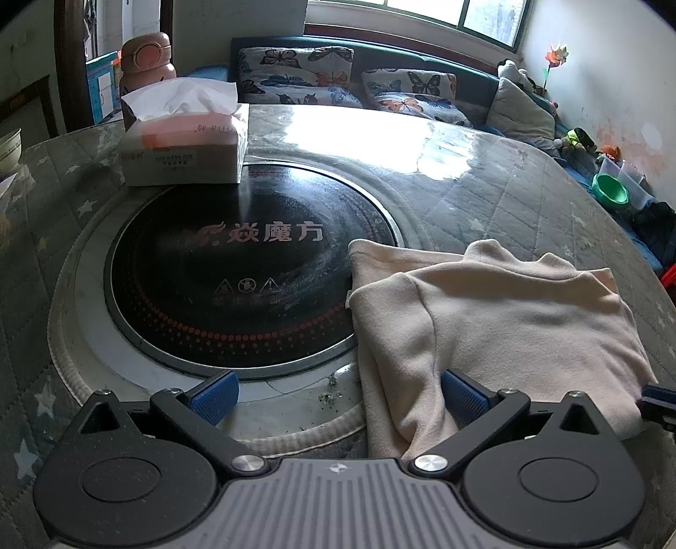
depth diff the spot at <545, 149> - the spot at <101, 346> (inches) = 55.7
camera-to-spot at <385, 478> distance (inches) = 2.1
depth at the spot at <331, 286> (inches) = 7.9
depth order the spot at <202, 408> vs the spot at <235, 48> - farther = spot at <235, 48>
